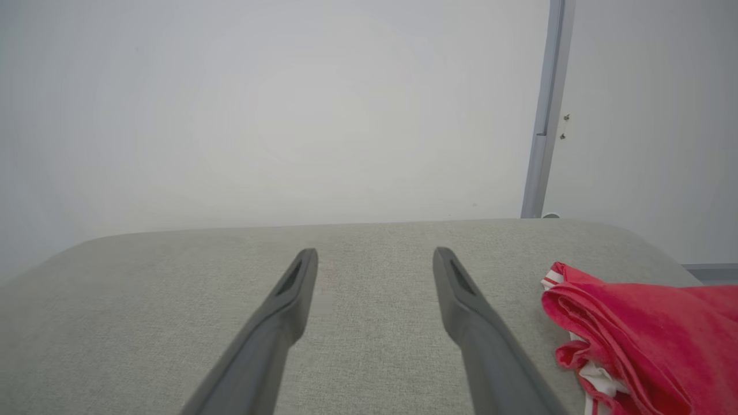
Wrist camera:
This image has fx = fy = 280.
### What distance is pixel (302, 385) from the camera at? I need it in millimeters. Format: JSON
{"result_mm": 235}

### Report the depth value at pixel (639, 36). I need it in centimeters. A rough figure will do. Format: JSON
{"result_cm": 50}

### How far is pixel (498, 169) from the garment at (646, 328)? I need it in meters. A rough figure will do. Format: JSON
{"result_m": 0.46}

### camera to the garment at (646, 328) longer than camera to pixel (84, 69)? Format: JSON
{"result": false}

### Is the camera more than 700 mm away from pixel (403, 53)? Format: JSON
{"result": false}

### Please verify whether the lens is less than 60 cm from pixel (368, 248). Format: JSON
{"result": true}

